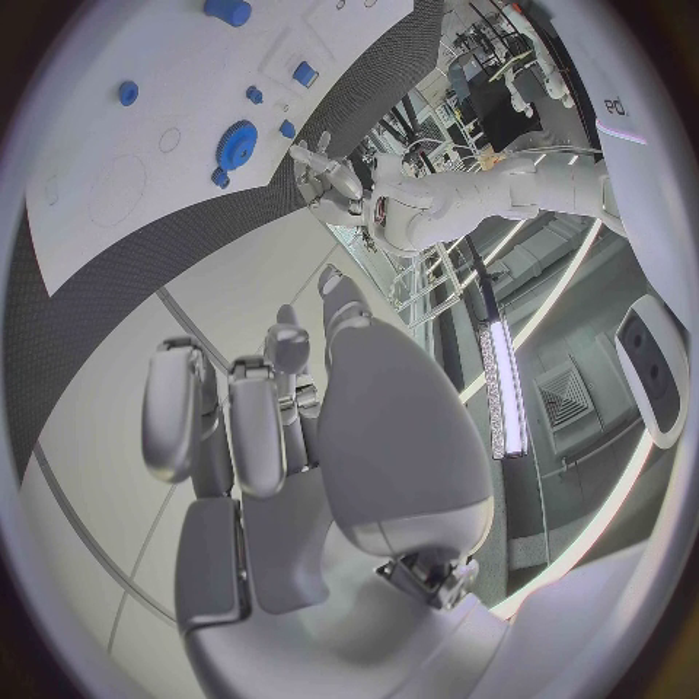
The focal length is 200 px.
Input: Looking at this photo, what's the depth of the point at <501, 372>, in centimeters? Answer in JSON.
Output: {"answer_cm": 51}
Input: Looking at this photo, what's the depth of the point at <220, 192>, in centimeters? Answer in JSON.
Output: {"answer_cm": 25}
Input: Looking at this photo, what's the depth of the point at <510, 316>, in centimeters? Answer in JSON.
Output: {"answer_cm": 237}
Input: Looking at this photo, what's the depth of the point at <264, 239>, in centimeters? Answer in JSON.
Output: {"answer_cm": 102}
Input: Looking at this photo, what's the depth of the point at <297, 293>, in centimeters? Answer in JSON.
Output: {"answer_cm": 119}
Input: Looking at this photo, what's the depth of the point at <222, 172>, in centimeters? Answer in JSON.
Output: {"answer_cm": 20}
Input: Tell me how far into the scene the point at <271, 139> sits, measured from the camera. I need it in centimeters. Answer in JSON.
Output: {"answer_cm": 24}
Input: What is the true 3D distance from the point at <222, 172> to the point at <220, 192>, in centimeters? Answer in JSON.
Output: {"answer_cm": 7}
